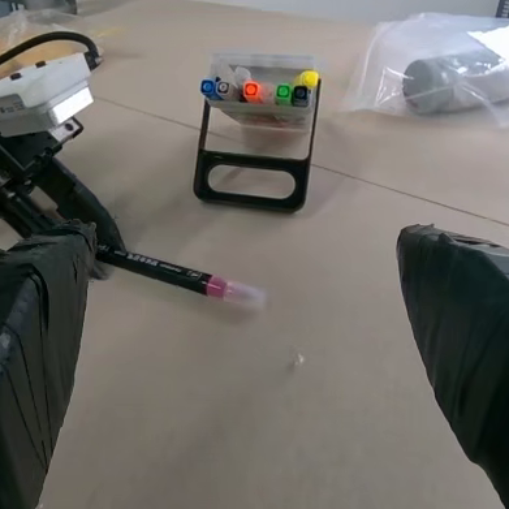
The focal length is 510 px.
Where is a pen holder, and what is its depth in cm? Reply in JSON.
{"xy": [266, 93], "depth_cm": 31.1}
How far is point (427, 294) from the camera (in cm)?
8.8
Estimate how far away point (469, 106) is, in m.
0.410
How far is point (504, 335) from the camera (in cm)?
6.6
